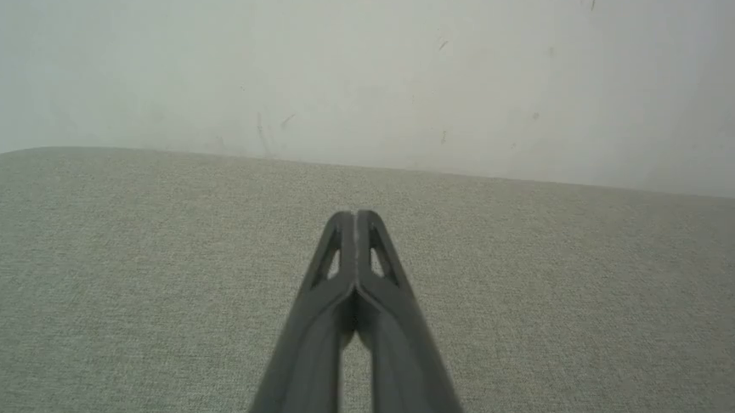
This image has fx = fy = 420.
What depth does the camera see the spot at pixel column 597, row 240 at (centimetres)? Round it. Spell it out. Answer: Thirty-five centimetres
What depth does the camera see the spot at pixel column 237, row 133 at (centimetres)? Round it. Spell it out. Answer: Sixty centimetres
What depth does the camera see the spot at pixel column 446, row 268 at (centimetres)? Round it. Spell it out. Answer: Thirty-one centimetres
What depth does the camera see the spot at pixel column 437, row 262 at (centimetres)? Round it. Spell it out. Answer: Thirty-two centimetres
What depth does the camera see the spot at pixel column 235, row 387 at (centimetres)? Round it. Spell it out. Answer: Twenty-two centimetres
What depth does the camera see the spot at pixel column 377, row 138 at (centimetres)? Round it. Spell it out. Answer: Sixty-one centimetres
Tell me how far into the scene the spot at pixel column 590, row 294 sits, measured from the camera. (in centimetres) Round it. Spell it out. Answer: Thirty centimetres
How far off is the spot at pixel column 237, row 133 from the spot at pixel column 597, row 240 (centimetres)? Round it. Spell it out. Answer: Forty-seven centimetres
